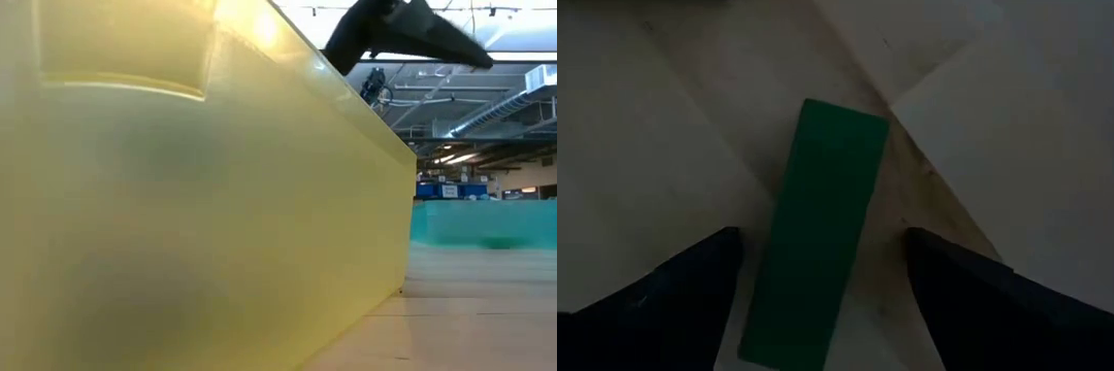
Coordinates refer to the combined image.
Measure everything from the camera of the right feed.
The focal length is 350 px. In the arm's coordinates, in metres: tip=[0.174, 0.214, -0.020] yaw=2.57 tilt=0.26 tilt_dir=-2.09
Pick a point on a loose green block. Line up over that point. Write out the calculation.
Loose green block: at (814, 232)
Going straight down, the gripper lands at: (824, 238)
Gap right in the picture ≈ -0.004 m
Gap up in the picture ≈ 0.007 m
Picture right, in the arm's axes = (cos(yaw), sin(yaw)) = (cos(2.57), sin(2.57)) = (-0.841, 0.541)
Picture up, in the arm's axes = (-sin(yaw), cos(yaw)) = (-0.541, -0.841)
Move = gap right × picture right + gap up × picture up = -0.004 × (-0.841, 0.541) + 0.007 × (-0.541, -0.841) = (0.000, -0.008) m
New position = tip + move = (0.174, 0.214) + (0.000, -0.008) = (0.174, 0.206) m
Distance to move = √(0.000² + (-0.008)²) = 0.008 m
Lined up before moving (within 0.02 m)? 0.008 < 0.02, so yes
